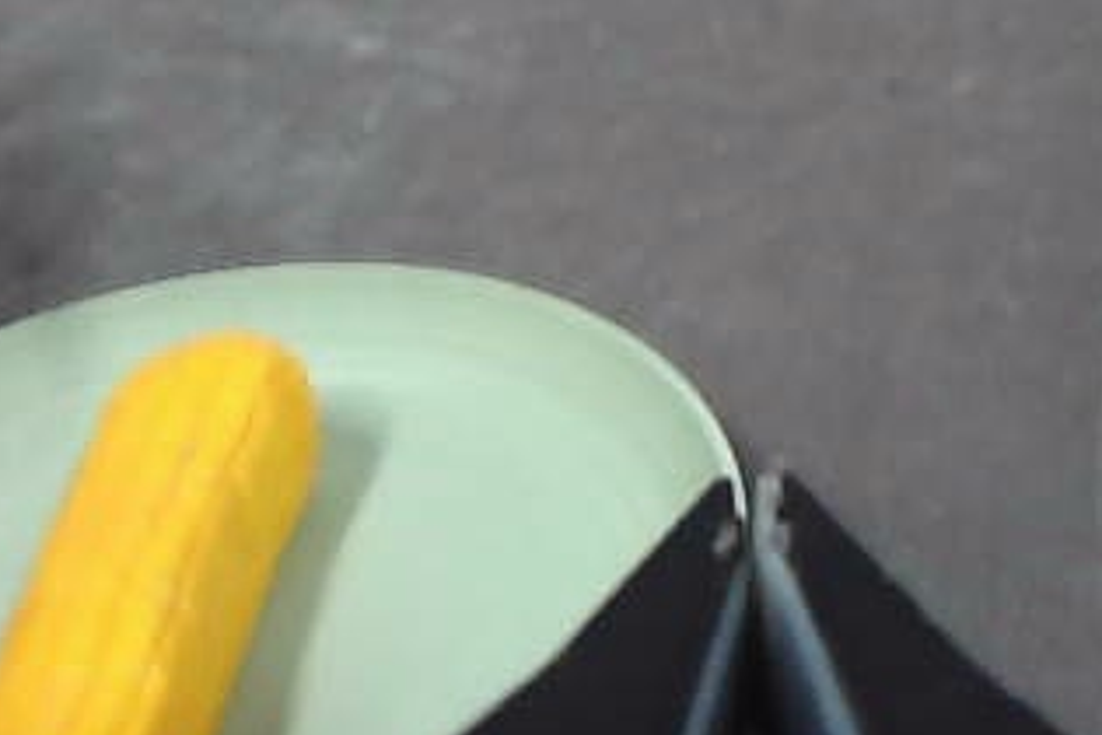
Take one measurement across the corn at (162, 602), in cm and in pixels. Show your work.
Actual size ≈ 4.0 cm
Opposite edges: (39, 557), (252, 636)
Size in pixels = √((252 - 39)² + (636 - 557)²) = 227 px
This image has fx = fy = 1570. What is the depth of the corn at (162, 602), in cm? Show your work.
Depth = focal length · actual size / size in pixels = 1570 · 4.0 / 227 = 27.7 cm
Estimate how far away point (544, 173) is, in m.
0.480
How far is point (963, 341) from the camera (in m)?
0.401
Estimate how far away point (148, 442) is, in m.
0.302
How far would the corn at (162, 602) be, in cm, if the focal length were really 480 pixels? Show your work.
Depth = focal length · actual size / size in pixels = 480 · 4.0 / 227 = 8.5 cm
